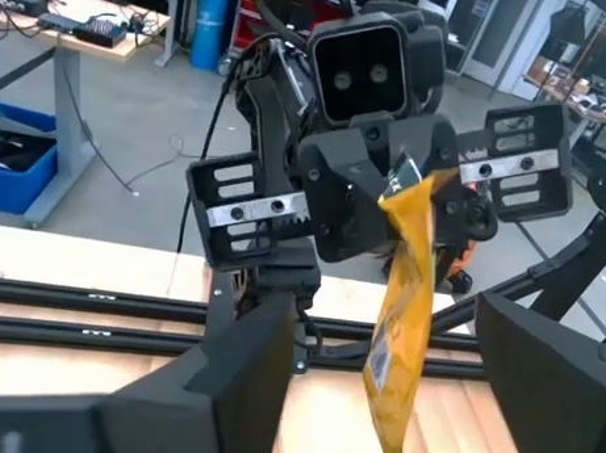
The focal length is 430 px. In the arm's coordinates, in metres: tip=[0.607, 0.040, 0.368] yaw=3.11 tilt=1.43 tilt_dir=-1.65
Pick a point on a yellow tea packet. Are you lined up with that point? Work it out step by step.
Yellow tea packet: pixel (401, 315)
Where the gripper would land if lowered vertically: (388, 314)
Offset right in the image ≈ 0.000 m
Offset up in the image ≈ -0.009 m
Image right, in the arm's axes = (cos(yaw), sin(yaw)) = (cos(3.11), sin(3.11)) = (-1.000, 0.032)
Image up, in the arm's axes = (-sin(yaw), cos(yaw)) = (-0.032, -1.000)
Move = offset right · image right + offset up · image up = 0.000 · (-1.000, 0.032) + (-0.009) · (-0.032, -1.000) = (0.000, 0.009) m
Goal = tip + move = (0.607, 0.040) + (0.000, 0.009) = (0.607, 0.049) m
Length of the move = √(0.000² + 0.009²) = 0.009 m
Lined up (within 0.02 m)? 0.009 < 0.02, so yes
